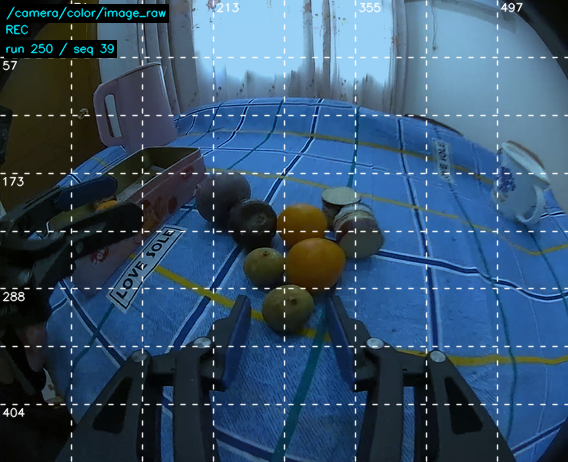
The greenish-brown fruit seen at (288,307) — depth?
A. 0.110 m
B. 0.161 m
A
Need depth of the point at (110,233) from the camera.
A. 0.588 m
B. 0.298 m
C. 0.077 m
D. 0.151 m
C
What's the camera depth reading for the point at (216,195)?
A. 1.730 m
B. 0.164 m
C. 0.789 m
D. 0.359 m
B
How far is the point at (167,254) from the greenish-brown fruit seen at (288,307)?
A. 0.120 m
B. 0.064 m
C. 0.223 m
A
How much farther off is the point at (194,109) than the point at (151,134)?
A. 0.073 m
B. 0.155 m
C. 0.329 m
A
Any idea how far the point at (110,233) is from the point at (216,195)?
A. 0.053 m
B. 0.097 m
B
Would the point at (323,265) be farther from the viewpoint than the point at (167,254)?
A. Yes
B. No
B
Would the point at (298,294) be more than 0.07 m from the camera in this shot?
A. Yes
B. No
A
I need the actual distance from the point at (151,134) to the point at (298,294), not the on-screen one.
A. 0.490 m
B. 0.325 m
A
